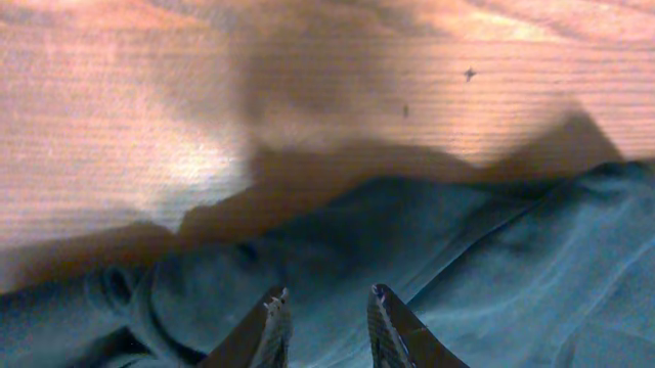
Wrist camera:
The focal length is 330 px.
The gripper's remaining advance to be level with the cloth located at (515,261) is 5.7 centimetres.
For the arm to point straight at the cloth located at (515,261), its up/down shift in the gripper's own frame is 3.2 centimetres down.
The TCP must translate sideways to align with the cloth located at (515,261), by 9.1 centimetres right.
